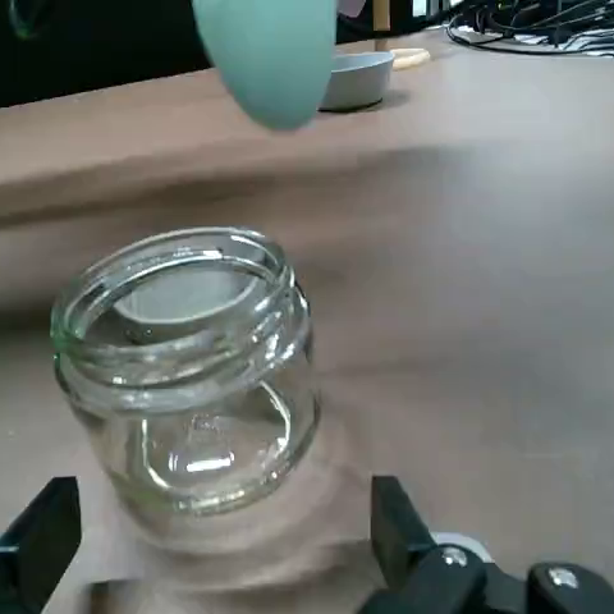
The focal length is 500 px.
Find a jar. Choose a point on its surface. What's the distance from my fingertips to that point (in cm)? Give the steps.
Where the fingertips would meet: at (229, 482), depth ≈ 15.6 cm
Jar: at (224, 438), depth ≈ 16.5 cm
Forward = object depth - fingertip depth = 16.5 - 15.6 = 0.9 cm
Right of the fingertips ≈ -0.2 cm
Down from the fingertips ≈ -1.2 cm
Distance = √(forward² + right² + down²) = √(0.9² + (-0.2)² + (-1.2)²) = 1.5 cm
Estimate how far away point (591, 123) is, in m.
0.42
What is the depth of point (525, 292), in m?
0.23
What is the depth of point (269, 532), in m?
0.15
